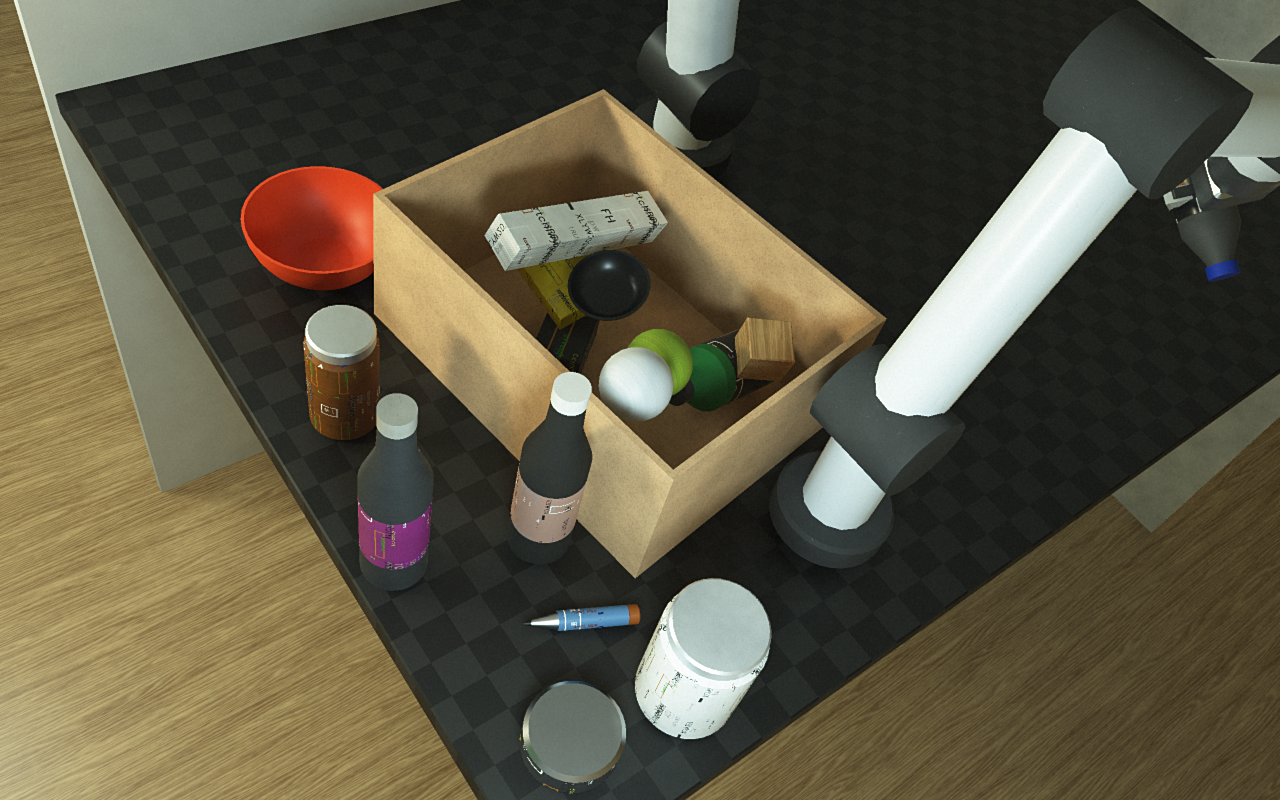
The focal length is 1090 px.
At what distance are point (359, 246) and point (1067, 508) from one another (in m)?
0.817

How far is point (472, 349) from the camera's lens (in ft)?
3.367

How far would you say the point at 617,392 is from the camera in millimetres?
943

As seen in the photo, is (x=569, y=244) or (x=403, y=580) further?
(x=569, y=244)

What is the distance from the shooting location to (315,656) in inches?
70.67

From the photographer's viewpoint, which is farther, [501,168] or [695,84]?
[695,84]

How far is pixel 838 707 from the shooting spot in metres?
1.916

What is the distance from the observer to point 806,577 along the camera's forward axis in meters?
1.053

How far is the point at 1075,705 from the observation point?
6.586ft

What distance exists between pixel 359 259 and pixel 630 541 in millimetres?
452

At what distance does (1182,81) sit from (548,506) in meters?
0.571

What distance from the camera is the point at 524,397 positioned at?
39.32 inches

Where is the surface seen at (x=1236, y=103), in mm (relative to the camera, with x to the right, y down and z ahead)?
(402, -200, 732)

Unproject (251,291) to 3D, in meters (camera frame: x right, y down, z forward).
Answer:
(-0.406, -0.113, 1.136)

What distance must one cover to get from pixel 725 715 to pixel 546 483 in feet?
0.799

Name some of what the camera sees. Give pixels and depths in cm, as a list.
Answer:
- box (574,229): 108.2 cm
- jar (342,371): 95.9 cm

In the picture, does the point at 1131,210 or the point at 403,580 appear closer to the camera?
the point at 403,580

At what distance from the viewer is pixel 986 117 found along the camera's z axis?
1.580 meters
